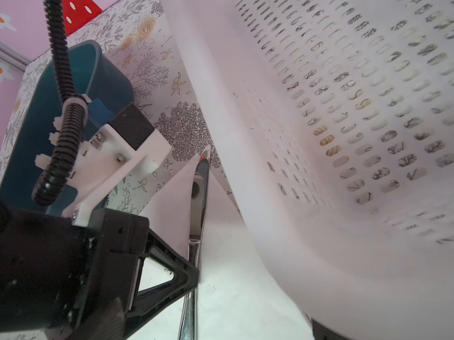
Tell me the name of whichever is farther from the gripper's fingertips, the silver knife at <196, 205> or the white perforated basket at <380, 132>.

The white perforated basket.

Is moving the gripper left a move toward the napkin at <246, 316>? Yes or no?

No.

gripper needs to close in on the napkin at <246, 316> — up or down in the frame?

Down.

